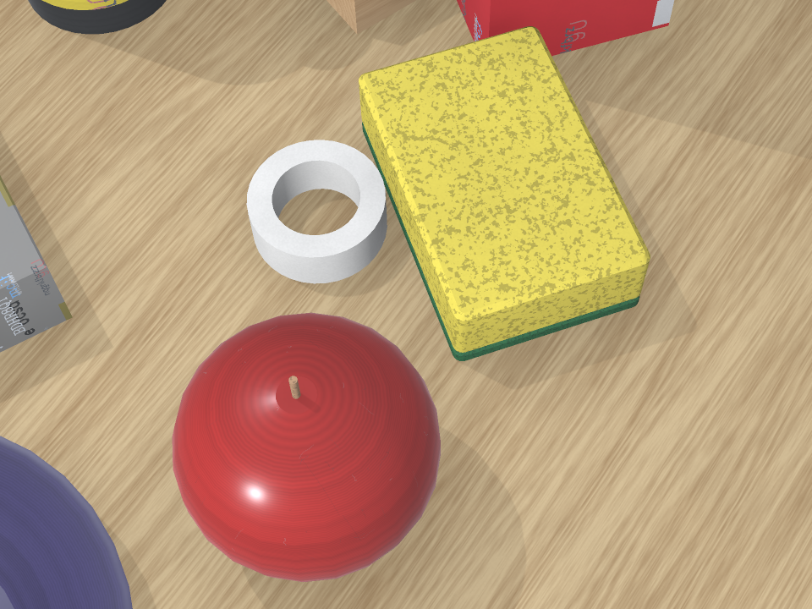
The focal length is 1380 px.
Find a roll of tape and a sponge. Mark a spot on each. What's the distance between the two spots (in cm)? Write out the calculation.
Roll of tape: pixel (309, 174), depth ≈ 51.4 cm
Sponge: pixel (501, 193), depth ≈ 48.1 cm
Difference across the image ≈ 7.0 cm
Depth difference = 51.4 - 48.1 = 3.3 cm
Total distance = √(difference across the image² + depth difference²) = √(7.0² + 3.3²) = 7.7 cm
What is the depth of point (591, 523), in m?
0.46
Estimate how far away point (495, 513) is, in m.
0.46
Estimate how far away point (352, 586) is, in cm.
45.0
